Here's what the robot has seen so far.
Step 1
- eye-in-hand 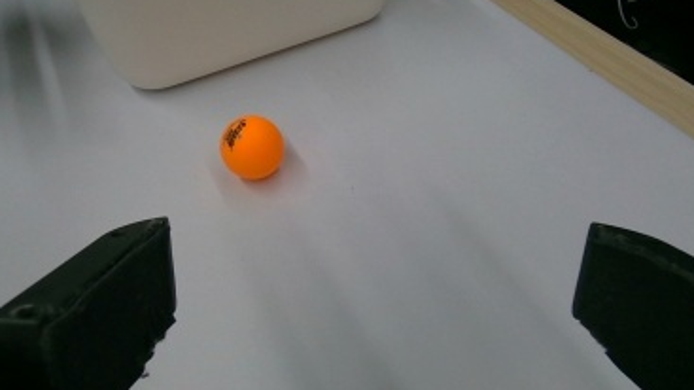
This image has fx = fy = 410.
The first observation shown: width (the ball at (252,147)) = 3.9 cm
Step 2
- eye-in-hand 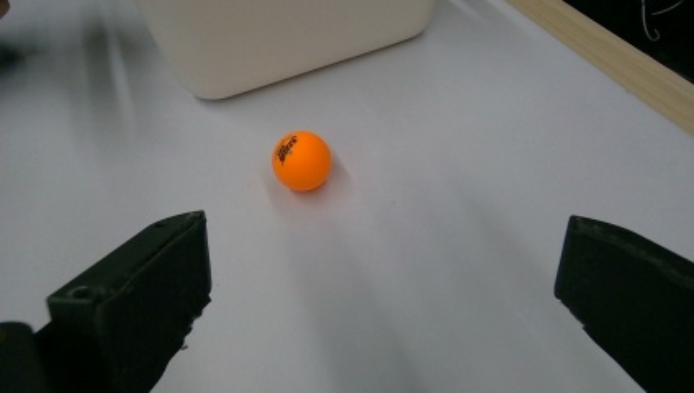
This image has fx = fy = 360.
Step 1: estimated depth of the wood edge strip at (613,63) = 36.3 cm
